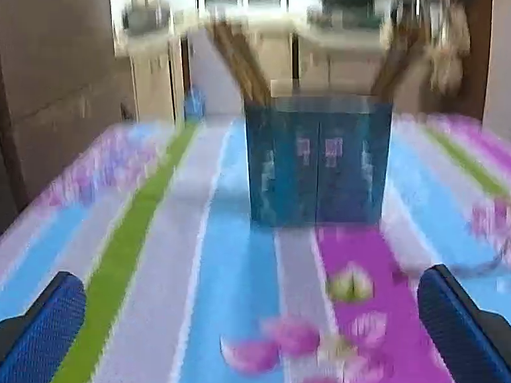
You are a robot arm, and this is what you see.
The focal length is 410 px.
width (the blue holder) - 149 millimeters.
viewer distance to the blue holder - 407 millimeters.
